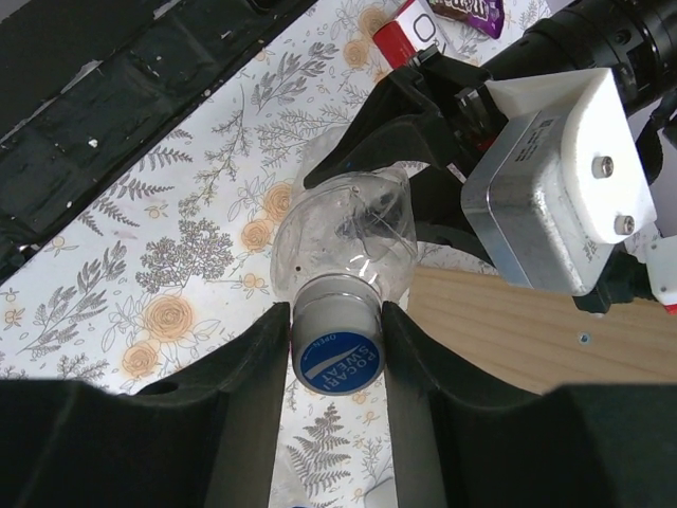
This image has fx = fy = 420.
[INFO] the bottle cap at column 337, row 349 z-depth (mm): 127
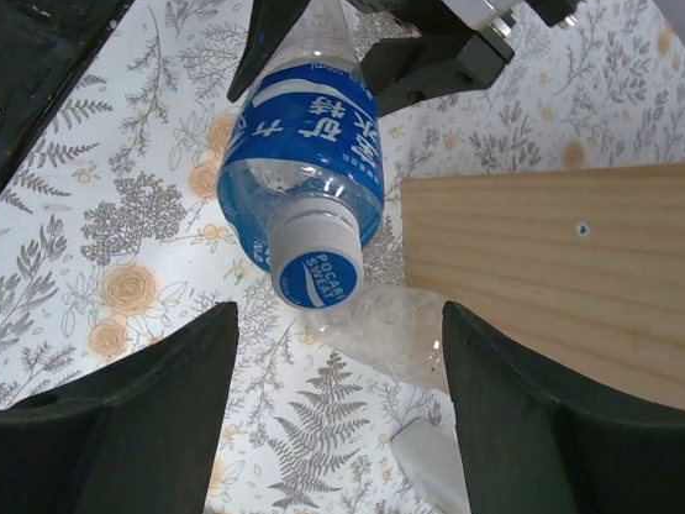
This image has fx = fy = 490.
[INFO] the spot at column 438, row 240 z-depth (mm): 433
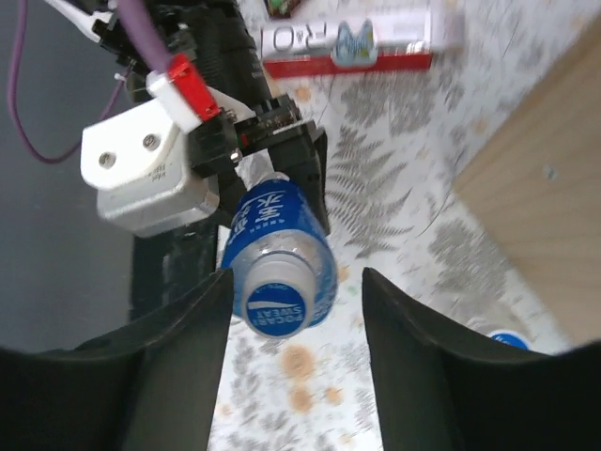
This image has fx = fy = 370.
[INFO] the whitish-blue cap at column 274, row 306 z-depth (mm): 151
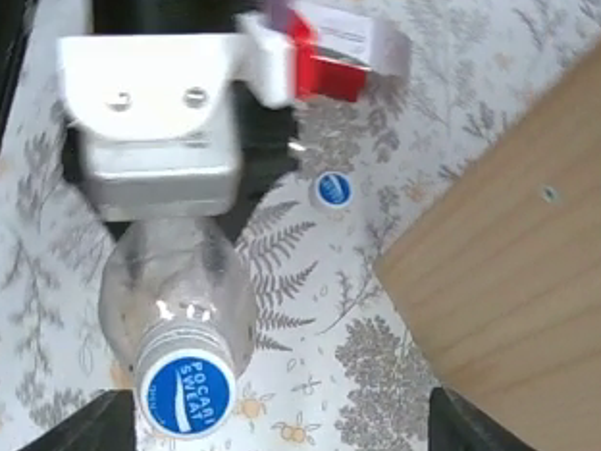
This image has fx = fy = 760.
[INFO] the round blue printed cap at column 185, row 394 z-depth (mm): 220
